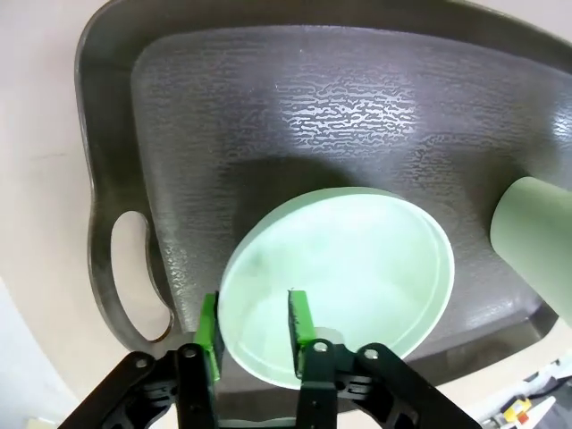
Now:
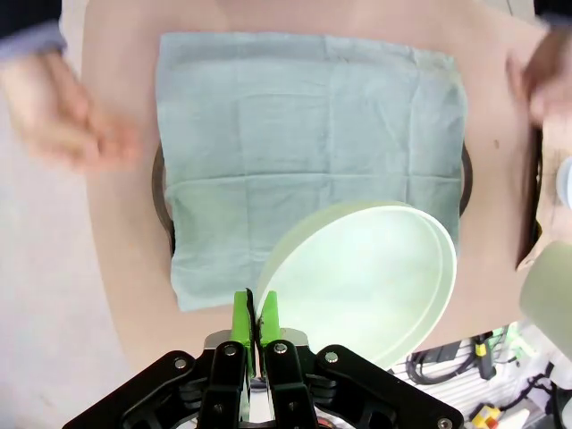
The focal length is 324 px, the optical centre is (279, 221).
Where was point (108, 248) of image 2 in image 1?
[60, 352]
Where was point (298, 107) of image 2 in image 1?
[410, 89]
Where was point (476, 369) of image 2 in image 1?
hidden
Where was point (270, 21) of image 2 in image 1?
out of view
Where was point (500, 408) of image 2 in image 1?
[530, 398]
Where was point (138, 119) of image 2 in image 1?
[47, 133]
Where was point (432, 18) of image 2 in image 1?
out of view
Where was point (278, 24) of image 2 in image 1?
out of view
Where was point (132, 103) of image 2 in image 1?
[31, 99]
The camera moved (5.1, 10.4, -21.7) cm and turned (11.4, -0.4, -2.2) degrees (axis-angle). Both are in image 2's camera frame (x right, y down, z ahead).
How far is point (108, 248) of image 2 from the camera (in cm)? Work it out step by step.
Same point in image 1: (60, 352)
Lens distortion: too large to triangulate
Depth by eye ≈ 40.3 cm
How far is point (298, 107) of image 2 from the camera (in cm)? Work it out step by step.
Same point in image 1: (410, 89)
Lens distortion: too large to triangulate
Depth by eye ≈ 38.6 cm
